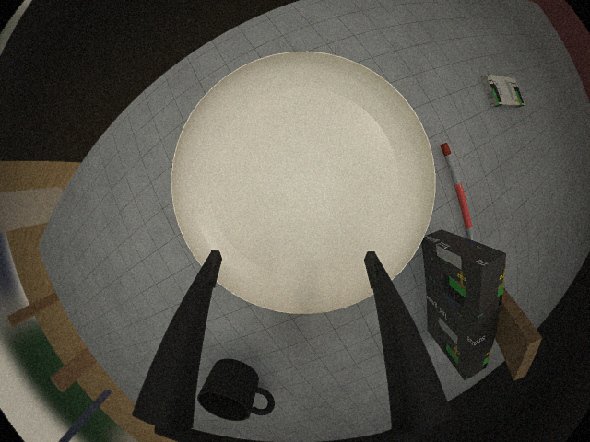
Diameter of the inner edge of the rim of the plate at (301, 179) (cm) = 25.9
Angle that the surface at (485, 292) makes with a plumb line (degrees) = 88
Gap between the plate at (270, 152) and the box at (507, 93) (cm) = 16.2
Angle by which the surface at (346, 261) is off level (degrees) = 1
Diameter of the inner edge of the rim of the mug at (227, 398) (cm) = 6.7
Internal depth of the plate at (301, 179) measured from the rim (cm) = 2.8
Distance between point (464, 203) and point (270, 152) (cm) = 22.7
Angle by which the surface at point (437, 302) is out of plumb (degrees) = 0
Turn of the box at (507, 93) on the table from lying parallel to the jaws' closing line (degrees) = 16
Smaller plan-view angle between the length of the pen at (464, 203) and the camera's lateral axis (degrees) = 65
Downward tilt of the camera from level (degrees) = 81
